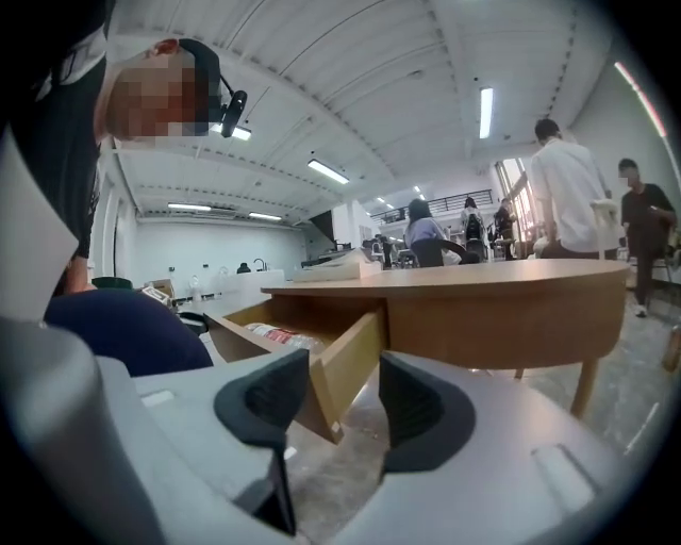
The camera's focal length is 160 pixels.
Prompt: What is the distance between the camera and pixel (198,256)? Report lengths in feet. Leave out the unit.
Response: 13.5

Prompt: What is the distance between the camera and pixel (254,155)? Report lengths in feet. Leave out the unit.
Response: 8.4

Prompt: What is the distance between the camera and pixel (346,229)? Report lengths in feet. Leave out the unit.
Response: 18.5

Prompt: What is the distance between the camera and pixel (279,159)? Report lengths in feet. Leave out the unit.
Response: 9.3

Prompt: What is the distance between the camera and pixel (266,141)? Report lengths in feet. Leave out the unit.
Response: 7.4

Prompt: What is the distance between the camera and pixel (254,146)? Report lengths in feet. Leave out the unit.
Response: 7.6

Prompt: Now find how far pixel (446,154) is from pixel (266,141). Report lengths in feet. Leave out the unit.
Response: 12.7

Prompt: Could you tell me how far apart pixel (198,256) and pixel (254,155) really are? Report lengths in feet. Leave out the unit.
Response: 12.1

